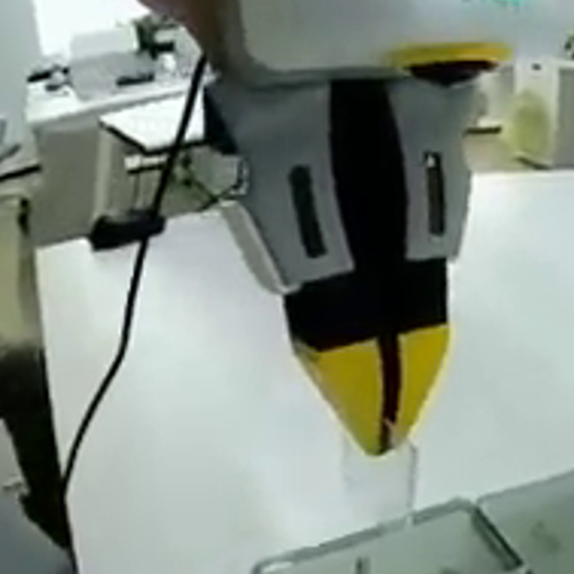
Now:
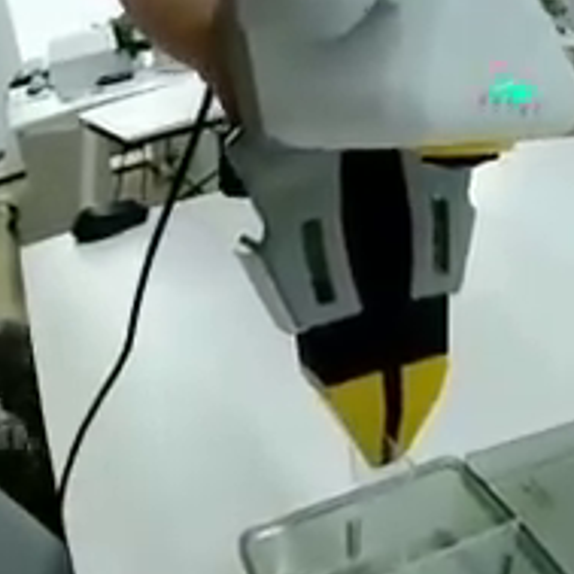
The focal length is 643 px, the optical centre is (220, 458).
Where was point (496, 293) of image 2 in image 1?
[506, 322]
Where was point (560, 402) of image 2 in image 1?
[569, 444]
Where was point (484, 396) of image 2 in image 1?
[497, 437]
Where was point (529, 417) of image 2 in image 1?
[538, 458]
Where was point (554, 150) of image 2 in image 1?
[567, 181]
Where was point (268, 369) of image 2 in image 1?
[282, 393]
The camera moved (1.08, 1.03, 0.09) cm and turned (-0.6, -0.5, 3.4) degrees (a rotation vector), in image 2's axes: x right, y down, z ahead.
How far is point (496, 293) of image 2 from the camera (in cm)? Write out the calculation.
Same point in image 1: (506, 322)
Lens distortion: too large to triangulate
Depth ≈ 51.1 cm
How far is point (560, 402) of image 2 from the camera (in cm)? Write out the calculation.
Same point in image 1: (569, 444)
Lens distortion: too large to triangulate
Depth ≈ 38.8 cm
